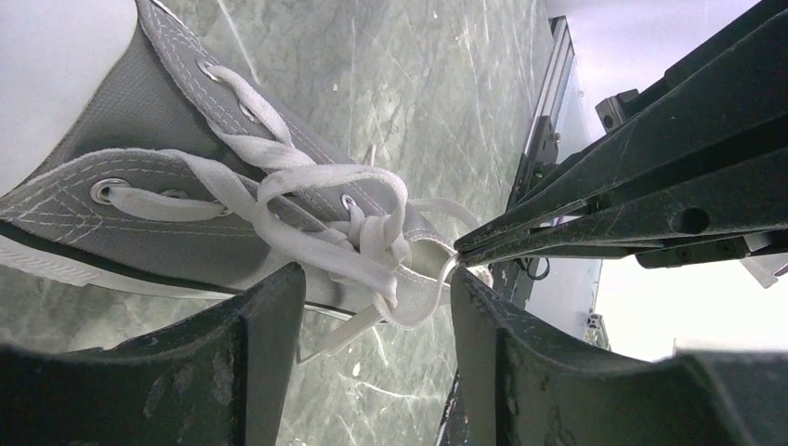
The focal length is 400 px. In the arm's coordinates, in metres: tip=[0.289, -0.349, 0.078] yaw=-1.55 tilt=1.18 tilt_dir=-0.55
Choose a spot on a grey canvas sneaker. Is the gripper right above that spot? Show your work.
Grey canvas sneaker: pixel (176, 190)
Spot straight below the gripper: (376, 272)
Error right in the image ≈ -0.060 m
Error up in the image ≈ 0.027 m
Image right, in the arm's axes = (cos(yaw), sin(yaw)) = (cos(-1.55), sin(-1.55)) = (0.021, -1.000)
Image up, in the arm's axes = (-sin(yaw), cos(yaw)) = (1.000, 0.021)
Move = error right × image right + error up × image up = -0.060 × (0.021, -1.000) + 0.027 × (1.000, 0.021) = (0.026, 0.061) m
Target = tip + move = (0.289, -0.349) + (0.026, 0.061) = (0.315, -0.288) m
Length of the move = √(0.026² + 0.061²) = 0.066 m
Lined up (within 0.02 m)? 0.066 ≥ 0.02, so no
